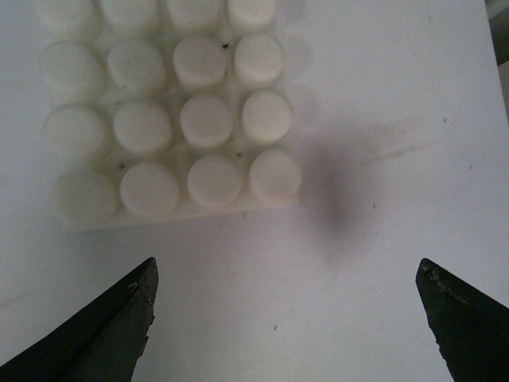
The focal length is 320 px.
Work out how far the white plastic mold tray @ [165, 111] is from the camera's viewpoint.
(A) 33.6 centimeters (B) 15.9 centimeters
(B) 15.9 centimeters
